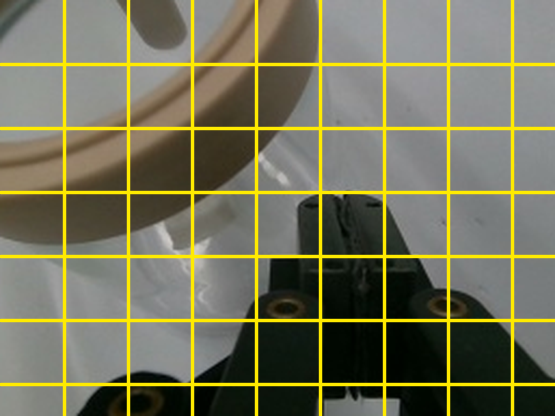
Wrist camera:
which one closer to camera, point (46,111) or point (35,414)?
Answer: point (35,414)
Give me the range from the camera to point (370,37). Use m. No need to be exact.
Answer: 0.18
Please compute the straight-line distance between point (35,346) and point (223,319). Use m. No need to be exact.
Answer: 0.07
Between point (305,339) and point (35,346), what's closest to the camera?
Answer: point (305,339)
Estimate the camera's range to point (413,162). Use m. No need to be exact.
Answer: 0.16
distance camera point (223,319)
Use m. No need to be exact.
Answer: 0.14
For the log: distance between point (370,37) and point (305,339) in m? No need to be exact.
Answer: 0.15
